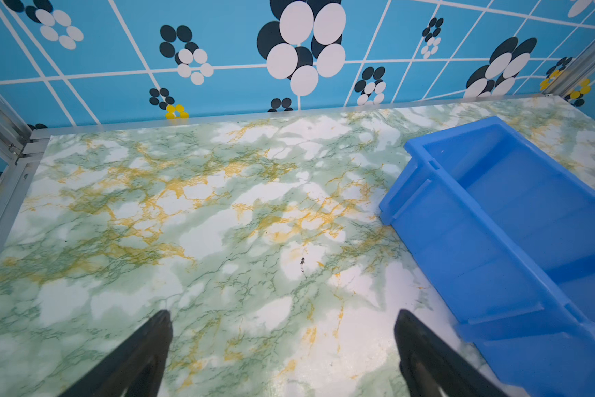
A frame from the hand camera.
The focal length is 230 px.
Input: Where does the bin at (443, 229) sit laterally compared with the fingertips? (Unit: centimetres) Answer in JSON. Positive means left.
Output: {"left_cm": -17.4}
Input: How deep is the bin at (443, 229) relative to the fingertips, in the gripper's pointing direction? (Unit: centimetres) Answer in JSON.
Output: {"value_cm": 13.6}
